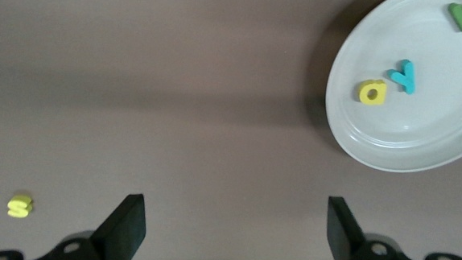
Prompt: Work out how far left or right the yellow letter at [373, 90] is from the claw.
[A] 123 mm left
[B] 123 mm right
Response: B

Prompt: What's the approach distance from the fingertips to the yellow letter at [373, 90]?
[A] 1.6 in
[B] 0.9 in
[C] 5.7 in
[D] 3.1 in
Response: C

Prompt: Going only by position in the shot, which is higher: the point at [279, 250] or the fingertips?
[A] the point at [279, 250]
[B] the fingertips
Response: B

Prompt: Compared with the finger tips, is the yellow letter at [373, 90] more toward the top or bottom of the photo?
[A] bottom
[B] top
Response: B

